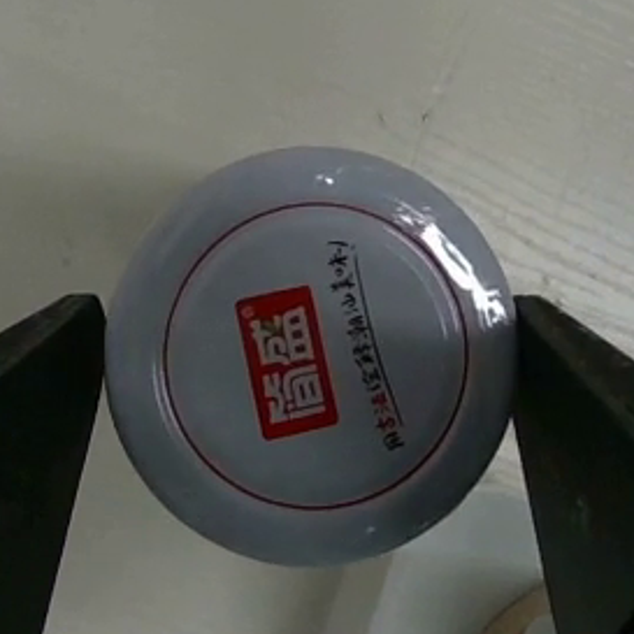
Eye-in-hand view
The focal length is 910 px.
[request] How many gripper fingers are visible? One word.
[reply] Two
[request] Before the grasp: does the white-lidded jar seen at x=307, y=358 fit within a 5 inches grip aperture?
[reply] Yes.
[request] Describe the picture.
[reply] A round, pale lid with a red logo and Chinese writing sits between two dark gripper fingers above a light surface.
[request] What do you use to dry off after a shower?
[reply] A towel
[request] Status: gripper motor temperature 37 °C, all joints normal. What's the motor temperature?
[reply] The gripper motor temperature is 37 °C.
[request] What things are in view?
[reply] I can see a round whitish lid with a red label, two dark gripper fingers, a pale surface, and part of something at the bottom right.
